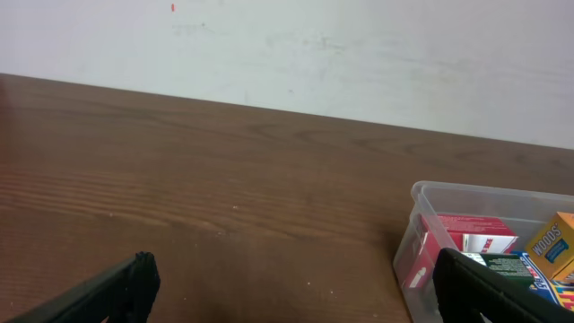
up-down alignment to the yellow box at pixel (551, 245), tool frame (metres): 0.126 down
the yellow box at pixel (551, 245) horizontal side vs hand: right
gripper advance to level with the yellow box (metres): 0.149
